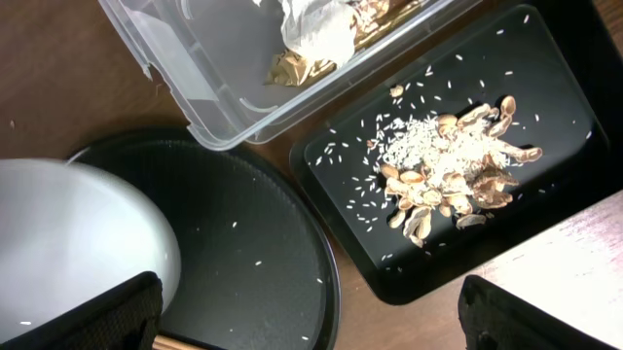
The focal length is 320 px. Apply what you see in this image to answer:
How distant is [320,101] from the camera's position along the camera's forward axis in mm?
309

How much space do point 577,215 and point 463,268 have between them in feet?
0.42

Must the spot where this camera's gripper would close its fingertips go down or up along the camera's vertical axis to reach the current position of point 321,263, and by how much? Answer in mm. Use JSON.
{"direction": "down", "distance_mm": 60}

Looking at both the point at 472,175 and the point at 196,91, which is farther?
the point at 472,175

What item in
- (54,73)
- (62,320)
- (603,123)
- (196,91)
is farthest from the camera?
(54,73)

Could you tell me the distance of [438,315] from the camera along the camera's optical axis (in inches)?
13.29

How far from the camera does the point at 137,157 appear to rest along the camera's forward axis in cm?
33.7

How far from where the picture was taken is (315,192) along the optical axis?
320 mm

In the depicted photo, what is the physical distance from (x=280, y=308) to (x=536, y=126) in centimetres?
31.7

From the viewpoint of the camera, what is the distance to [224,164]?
0.33 metres

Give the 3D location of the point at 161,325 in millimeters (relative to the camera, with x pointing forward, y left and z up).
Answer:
(368, 173, -178)

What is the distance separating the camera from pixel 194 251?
34.7cm

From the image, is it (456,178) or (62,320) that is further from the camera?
(456,178)

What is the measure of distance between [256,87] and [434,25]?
6.95 inches

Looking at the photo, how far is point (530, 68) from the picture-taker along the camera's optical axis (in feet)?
0.94

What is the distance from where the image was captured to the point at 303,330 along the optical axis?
34.9 cm

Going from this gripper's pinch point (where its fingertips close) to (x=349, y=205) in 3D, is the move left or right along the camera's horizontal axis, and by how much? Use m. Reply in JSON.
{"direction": "right", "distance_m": 0.042}

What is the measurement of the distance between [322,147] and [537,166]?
0.21 m

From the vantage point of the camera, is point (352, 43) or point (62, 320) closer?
point (62, 320)

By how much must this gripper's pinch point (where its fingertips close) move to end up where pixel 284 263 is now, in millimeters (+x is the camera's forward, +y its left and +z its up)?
(244, 25, -62)

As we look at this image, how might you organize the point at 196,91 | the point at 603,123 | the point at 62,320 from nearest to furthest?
the point at 62,320, the point at 196,91, the point at 603,123

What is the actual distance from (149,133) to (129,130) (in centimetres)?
2.5

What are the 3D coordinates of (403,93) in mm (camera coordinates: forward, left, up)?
(301, -91, 77)

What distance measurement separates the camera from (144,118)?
333 millimetres

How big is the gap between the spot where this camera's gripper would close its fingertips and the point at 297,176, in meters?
0.23

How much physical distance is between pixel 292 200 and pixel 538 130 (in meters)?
0.24

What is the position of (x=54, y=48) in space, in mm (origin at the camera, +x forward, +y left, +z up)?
(332, 270, 134)
